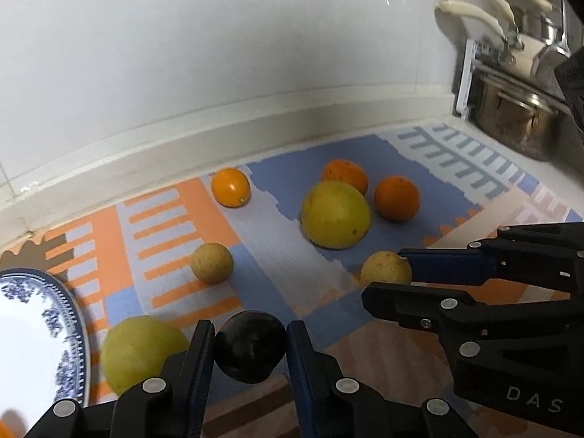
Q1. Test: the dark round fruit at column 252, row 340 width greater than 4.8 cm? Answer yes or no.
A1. No

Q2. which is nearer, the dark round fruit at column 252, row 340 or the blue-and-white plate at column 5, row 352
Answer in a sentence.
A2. That's the dark round fruit.

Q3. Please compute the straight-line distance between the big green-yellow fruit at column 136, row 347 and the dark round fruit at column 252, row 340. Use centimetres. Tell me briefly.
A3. Somewhere around 5.4 cm.

